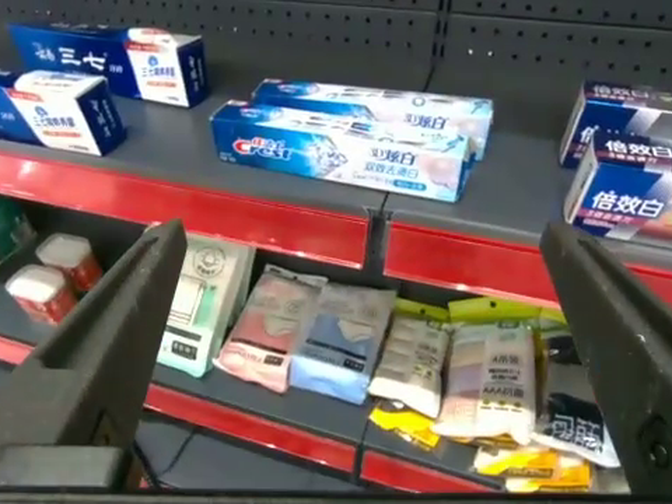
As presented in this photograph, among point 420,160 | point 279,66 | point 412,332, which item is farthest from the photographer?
point 412,332

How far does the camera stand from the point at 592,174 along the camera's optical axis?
29.1 cm

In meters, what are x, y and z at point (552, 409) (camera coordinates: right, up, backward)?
(0.258, -0.189, -0.563)

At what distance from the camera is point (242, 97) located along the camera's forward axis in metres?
0.480

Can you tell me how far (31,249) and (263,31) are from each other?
0.656 m

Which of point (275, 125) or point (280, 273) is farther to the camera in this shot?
point (280, 273)

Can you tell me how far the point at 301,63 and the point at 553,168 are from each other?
33.4 centimetres

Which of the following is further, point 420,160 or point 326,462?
point 326,462

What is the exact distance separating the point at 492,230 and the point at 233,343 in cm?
49.2

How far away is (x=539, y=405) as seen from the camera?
0.582 meters

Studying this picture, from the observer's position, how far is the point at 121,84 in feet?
1.532

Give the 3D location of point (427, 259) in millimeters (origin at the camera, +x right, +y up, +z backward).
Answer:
(63, -6, -330)

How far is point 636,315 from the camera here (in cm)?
9.6

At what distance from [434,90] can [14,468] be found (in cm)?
50.5

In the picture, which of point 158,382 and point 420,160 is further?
point 158,382

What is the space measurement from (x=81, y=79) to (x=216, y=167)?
130 mm

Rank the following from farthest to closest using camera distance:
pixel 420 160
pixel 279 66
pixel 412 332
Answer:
pixel 412 332 > pixel 279 66 > pixel 420 160

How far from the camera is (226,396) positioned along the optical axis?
0.671m

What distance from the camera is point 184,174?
1.226 feet

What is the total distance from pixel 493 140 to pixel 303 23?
0.301m

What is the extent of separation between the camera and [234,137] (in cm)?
36.8

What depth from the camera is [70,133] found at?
0.382 metres

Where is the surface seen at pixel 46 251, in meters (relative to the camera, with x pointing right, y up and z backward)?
(-0.508, 0.001, -0.795)
